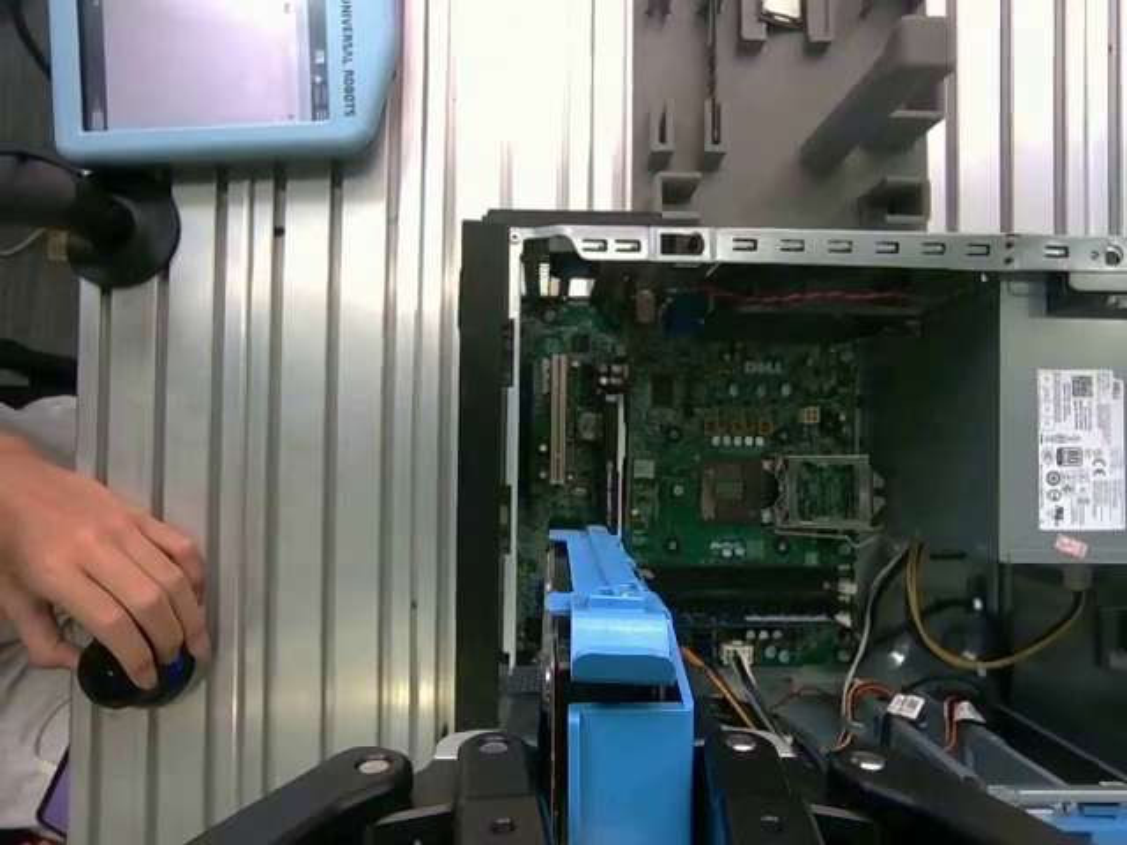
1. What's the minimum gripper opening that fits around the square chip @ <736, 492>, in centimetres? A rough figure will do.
5
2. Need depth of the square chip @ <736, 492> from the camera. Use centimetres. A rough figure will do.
47
